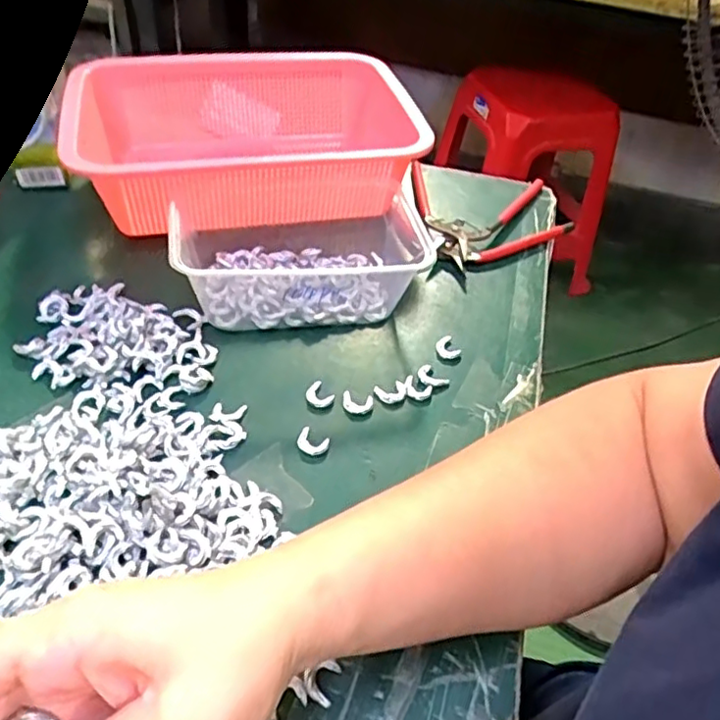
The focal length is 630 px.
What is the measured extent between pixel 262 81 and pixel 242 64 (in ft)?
0.070

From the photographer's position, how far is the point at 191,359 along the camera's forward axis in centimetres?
39.0

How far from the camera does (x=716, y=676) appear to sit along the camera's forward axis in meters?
0.169

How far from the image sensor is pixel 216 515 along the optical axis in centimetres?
31.7

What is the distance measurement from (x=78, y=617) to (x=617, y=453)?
0.722 feet

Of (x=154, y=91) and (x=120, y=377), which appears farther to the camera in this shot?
(x=154, y=91)

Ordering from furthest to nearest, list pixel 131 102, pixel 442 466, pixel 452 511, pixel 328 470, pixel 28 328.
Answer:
pixel 131 102
pixel 28 328
pixel 328 470
pixel 442 466
pixel 452 511

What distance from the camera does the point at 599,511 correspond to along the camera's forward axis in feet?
0.881

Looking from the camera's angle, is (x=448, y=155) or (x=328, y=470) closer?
(x=328, y=470)

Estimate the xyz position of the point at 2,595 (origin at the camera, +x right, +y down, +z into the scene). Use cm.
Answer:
(-15.9, 10.5, 28.1)

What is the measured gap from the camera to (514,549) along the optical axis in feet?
0.829

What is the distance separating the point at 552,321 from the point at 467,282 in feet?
3.656

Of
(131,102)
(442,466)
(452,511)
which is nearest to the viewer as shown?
(452,511)

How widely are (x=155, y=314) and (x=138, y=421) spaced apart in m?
0.085

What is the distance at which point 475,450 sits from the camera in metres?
0.293

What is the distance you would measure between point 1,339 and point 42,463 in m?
0.113

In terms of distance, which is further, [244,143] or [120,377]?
[244,143]

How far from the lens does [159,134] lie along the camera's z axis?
557mm

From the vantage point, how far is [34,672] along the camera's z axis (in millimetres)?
183

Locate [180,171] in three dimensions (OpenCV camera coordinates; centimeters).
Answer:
(-11.9, -12.5, 41.8)

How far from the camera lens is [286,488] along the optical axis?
337 mm

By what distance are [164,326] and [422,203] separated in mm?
234

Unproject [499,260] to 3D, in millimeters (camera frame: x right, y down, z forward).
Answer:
(107, -76, 485)
